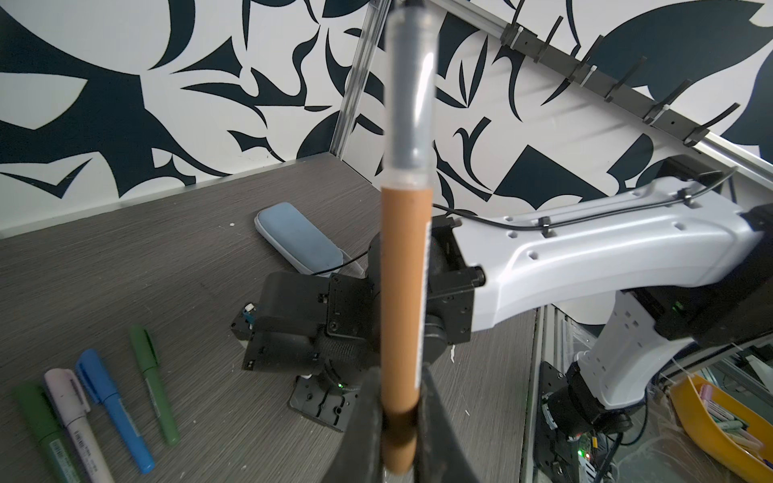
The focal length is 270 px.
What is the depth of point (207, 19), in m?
0.42
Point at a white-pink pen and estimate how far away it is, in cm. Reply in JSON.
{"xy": [76, 425], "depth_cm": 25.0}
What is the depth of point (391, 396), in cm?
6.6
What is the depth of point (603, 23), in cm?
49.2
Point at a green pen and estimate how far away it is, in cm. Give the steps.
Position in the image: (146, 354)
Edges: (137, 325), (172, 445)
Size in pixels = √((172 − 137)² + (445 − 325)²) = 125 px
Physical size ≈ 13.6 cm
Distance = focal length × physical size / size in pixels = 270 × 13.6 / 125 = 29.4 cm
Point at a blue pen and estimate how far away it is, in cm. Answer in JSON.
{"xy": [100, 388], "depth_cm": 27.2}
